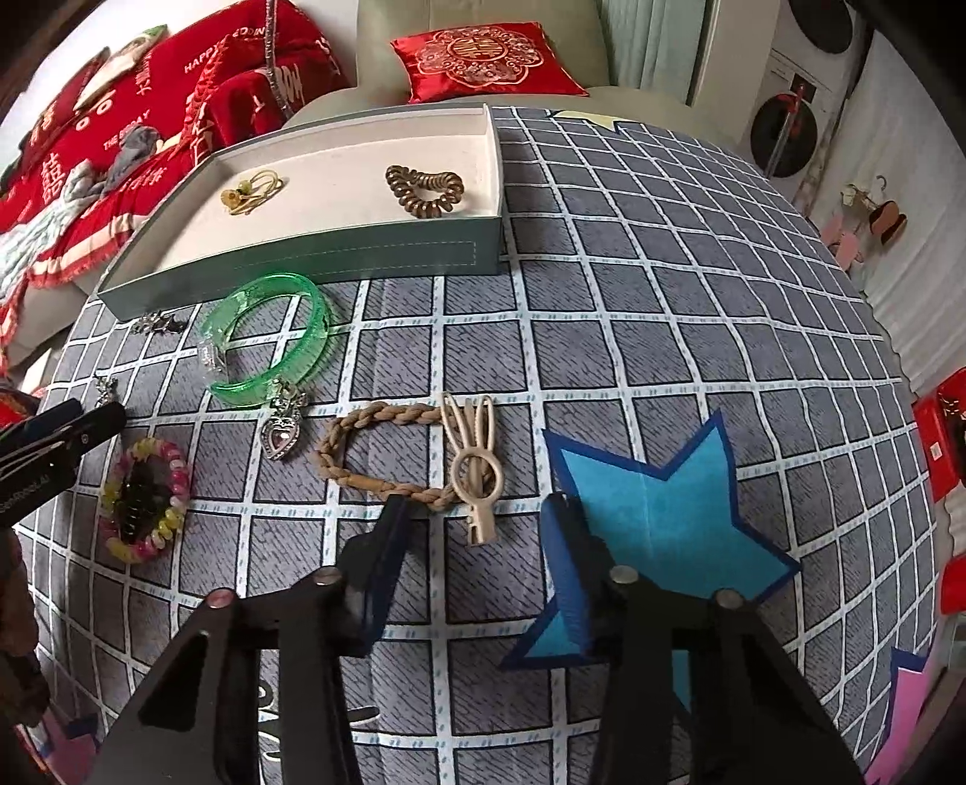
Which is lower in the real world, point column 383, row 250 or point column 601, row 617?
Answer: It's point column 383, row 250.
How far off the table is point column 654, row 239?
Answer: Its height is 0 mm.
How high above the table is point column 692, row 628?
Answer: Its height is 55 mm.
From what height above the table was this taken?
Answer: It's 129 mm up.
